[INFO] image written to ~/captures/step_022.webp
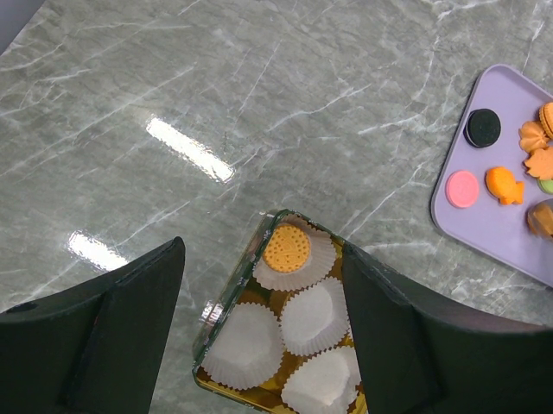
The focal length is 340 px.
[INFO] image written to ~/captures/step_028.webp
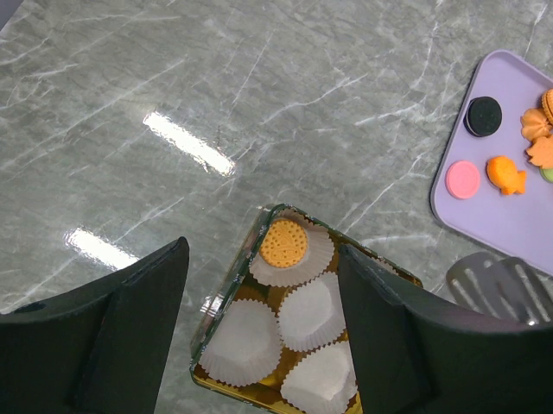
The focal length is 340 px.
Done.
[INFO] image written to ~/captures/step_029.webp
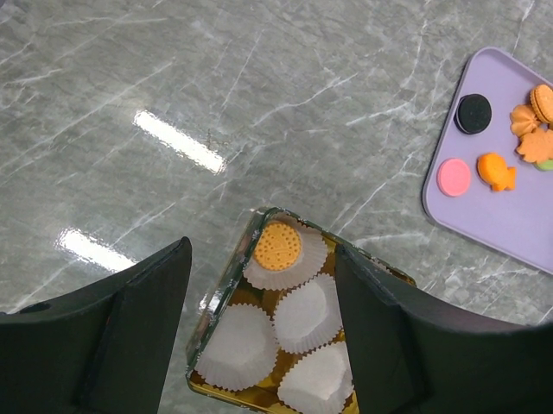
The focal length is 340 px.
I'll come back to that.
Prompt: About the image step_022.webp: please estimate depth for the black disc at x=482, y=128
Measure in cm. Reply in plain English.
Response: The z-distance from the camera to the black disc at x=482, y=128 is 39.6 cm.

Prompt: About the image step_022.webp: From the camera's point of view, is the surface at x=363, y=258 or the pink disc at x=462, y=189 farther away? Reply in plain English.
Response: Between the pink disc at x=462, y=189 and the surface at x=363, y=258, the object deeper in the scene is the pink disc at x=462, y=189.

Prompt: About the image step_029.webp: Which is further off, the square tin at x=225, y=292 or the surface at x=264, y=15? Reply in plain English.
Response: Of the square tin at x=225, y=292 and the surface at x=264, y=15, the one sitting further away is the surface at x=264, y=15.

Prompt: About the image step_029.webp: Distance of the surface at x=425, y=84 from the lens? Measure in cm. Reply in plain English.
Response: As far as I can tell, the surface at x=425, y=84 is 38.6 cm from the camera.

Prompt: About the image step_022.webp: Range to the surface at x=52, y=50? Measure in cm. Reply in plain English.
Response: The surface at x=52, y=50 appears at a camera distance of 29.7 cm.

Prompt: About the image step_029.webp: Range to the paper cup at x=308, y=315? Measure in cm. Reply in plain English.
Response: The camera sees the paper cup at x=308, y=315 at a depth of 33.0 cm.

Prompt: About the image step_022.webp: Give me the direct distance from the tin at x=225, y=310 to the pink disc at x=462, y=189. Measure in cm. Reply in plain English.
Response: Measured point to point, the tin at x=225, y=310 and the pink disc at x=462, y=189 are 30.5 cm apart.

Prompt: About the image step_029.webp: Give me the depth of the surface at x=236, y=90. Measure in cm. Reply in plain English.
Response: In camera coordinates, the surface at x=236, y=90 has a depth of 32.9 cm.

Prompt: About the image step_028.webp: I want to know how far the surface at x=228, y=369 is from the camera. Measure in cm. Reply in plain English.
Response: Seen from the camera, the surface at x=228, y=369 lies at a depth of 31.4 cm.

